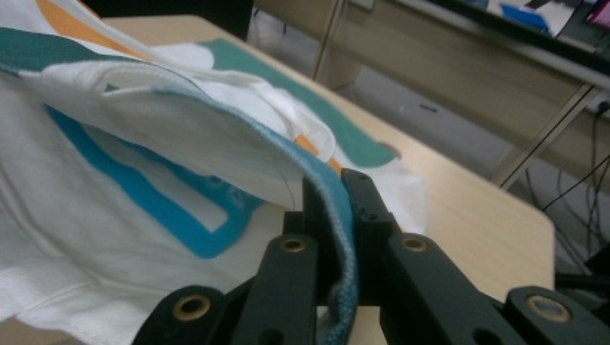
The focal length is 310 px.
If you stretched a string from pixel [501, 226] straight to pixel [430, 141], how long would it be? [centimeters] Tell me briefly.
Roughly 175.9 centimetres in a straight line.
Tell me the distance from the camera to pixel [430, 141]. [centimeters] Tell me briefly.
Close to 205.0 centimetres.
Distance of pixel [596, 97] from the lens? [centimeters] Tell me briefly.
Roughly 122.8 centimetres from the viewpoint.
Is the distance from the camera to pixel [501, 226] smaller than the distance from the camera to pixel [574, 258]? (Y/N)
Y
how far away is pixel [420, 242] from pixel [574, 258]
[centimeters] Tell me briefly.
Best guess: 191.6 centimetres.
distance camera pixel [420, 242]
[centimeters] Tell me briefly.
About 7.1 centimetres from the camera.
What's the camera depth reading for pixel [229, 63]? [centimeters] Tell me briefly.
53.6 centimetres or so.
